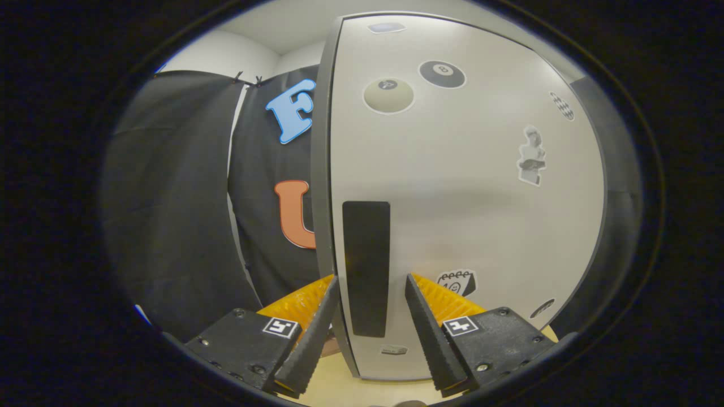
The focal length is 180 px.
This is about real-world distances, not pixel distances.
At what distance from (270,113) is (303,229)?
2.472 ft

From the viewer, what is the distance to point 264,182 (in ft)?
2.627

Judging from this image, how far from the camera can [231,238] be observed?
2.488 ft

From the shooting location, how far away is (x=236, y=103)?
2.332 feet

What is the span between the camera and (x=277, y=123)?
2.546ft

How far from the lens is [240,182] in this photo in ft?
2.661

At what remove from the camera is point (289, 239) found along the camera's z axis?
0.792m

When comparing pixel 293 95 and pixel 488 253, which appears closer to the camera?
pixel 488 253

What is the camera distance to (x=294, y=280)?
0.813 metres

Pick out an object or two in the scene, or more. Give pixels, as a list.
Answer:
- pale shoe cabinet door (464,215)
- dark vertical handle strip (366,265)

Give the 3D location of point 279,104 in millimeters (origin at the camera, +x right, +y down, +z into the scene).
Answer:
(-485, -637, 761)

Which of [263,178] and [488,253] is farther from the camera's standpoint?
[263,178]

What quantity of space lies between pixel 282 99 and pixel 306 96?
0.173m

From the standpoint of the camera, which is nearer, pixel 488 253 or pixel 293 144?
pixel 488 253

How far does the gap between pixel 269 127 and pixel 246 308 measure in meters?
1.200

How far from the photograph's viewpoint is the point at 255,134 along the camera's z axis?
791 mm

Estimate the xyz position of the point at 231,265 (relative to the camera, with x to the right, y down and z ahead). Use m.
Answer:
(-0.735, 0.369, 0.721)

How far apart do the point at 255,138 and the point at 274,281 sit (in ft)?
2.989
